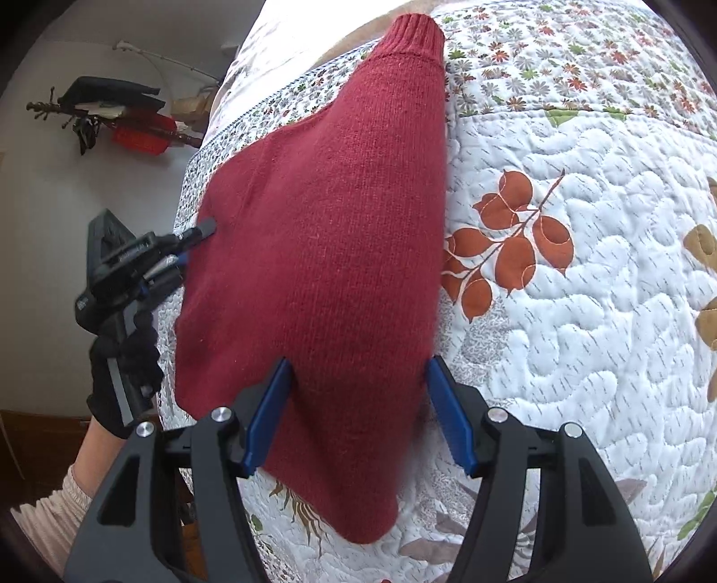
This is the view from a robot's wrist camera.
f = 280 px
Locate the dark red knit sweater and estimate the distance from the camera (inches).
[323, 247], 4.7 inches
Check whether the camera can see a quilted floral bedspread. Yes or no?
Yes.
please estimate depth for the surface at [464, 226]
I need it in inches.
Around 5.3 inches.
